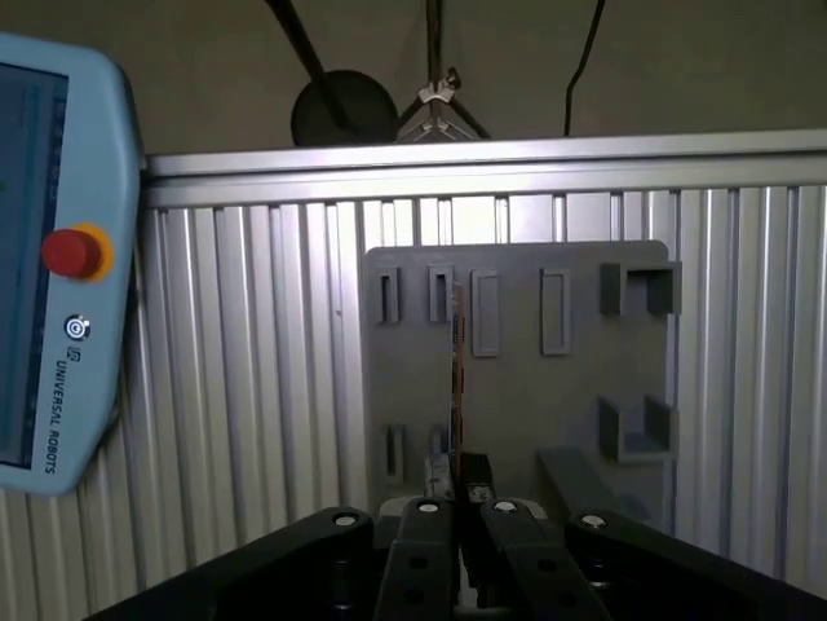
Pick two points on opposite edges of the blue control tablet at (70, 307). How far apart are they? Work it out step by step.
True span ~ 28.4 cm
Opposite edges: (70, 47), (70, 488)
Span in the image = 488 - 47 = 441 px
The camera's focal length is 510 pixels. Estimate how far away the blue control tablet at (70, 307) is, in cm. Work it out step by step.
Distance = focal length * true span / span in the image = 510 * 28.4 / 441 = 32.8 cm
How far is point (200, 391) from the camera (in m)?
0.370
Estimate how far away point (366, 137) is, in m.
1.093
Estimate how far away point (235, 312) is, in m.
0.363
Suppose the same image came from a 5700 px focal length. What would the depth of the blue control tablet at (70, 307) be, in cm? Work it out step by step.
Distance = focal length * true span / span in the image = 5700 * 28.4 / 441 = 367.1 cm
